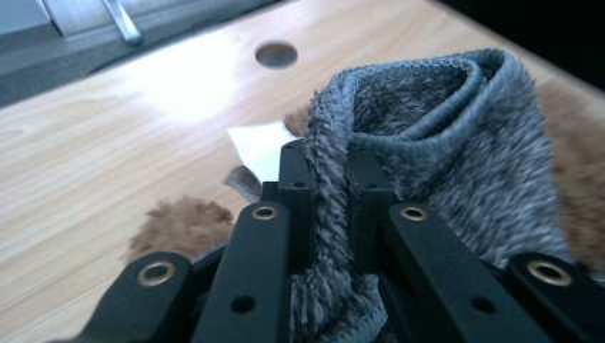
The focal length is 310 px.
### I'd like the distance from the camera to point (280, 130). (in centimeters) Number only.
29.5

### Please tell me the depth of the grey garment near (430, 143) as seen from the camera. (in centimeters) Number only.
12.7

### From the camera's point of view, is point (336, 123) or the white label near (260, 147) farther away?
white label near (260, 147)

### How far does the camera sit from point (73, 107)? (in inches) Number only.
11.8

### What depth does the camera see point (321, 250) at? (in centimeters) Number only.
8.9

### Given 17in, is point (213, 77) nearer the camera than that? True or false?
true

